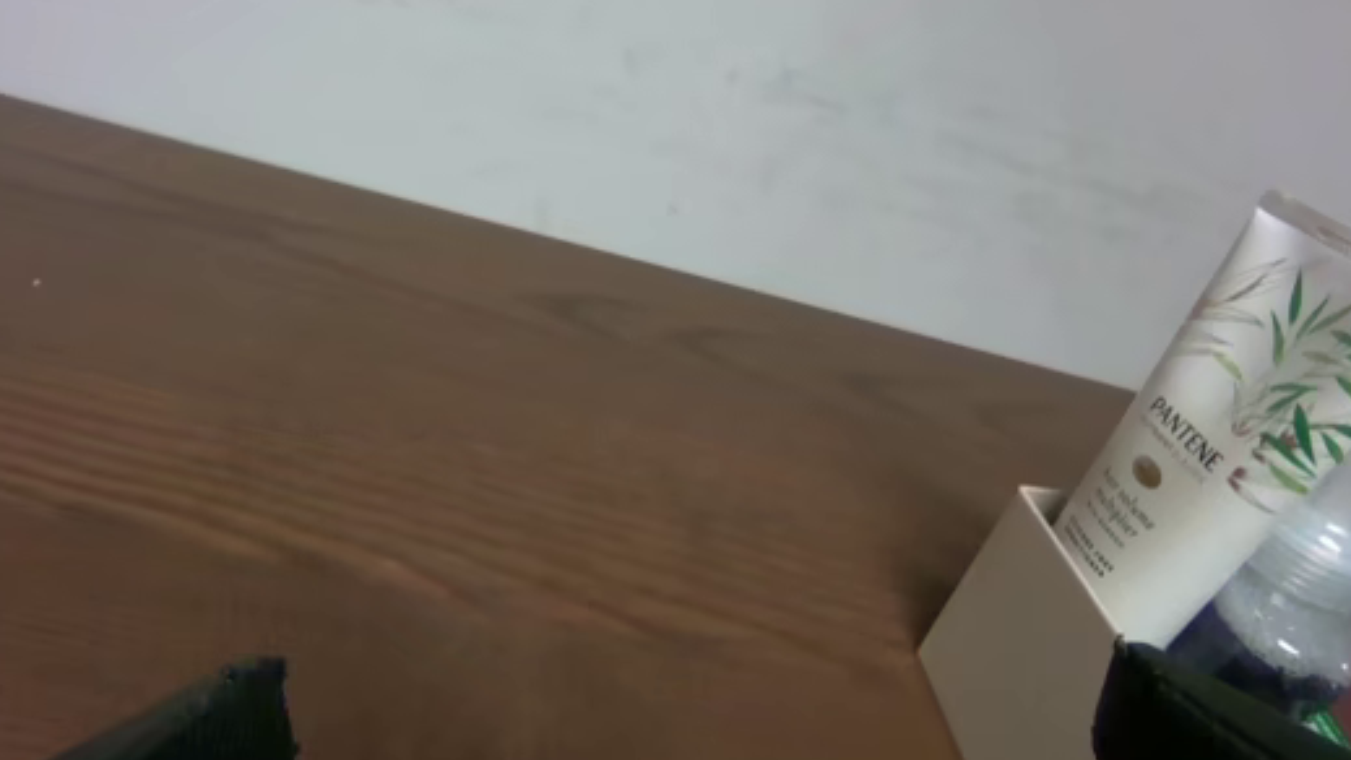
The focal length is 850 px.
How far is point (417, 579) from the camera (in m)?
0.32
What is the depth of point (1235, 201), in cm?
58.2
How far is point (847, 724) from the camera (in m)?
0.31
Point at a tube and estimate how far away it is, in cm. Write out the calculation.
Pixel: (1323, 326)
Edge pixels: (1174, 337), (1319, 480)
Span in the image = sqrt((1319 - 1174)^2 + (480 - 337)^2) = 204 px
True span ≈ 5.5 cm
Distance from the camera = focal length * true span / span in the image = 850 * 5.5 / 204 = 22.9 cm
